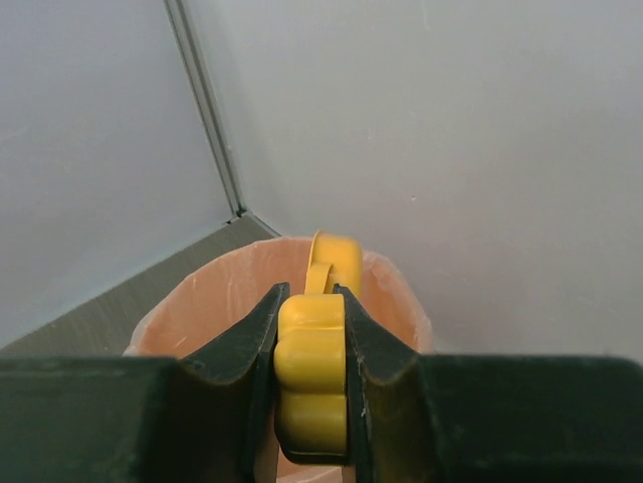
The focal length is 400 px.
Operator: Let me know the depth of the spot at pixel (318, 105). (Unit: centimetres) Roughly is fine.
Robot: 51 centimetres.
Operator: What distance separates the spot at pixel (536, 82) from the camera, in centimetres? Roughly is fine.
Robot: 29 centimetres.
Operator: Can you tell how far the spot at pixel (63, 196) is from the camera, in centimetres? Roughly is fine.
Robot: 68 centimetres.
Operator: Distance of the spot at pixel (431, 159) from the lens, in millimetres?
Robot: 405 millimetres.
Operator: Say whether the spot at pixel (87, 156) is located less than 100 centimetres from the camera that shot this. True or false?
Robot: True.
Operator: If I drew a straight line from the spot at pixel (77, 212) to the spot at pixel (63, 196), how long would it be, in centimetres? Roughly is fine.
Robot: 4 centimetres.
